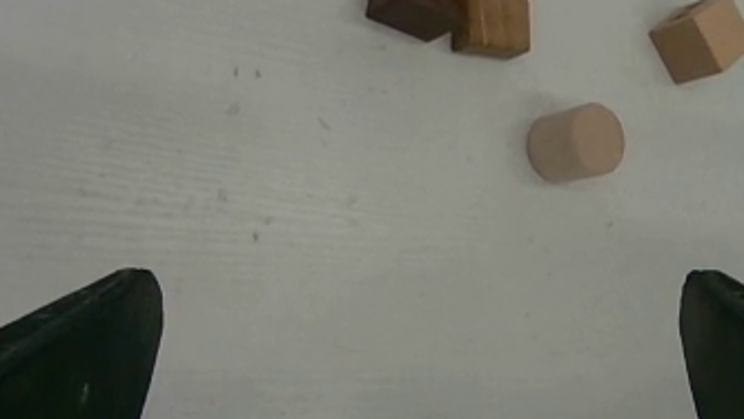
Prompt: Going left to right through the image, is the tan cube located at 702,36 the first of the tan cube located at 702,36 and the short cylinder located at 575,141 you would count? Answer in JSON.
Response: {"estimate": "no"}

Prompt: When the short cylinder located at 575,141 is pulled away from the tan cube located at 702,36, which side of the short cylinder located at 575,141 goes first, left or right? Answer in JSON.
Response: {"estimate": "left"}

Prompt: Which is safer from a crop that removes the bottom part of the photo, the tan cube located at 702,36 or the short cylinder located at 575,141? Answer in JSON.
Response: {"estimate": "the tan cube"}

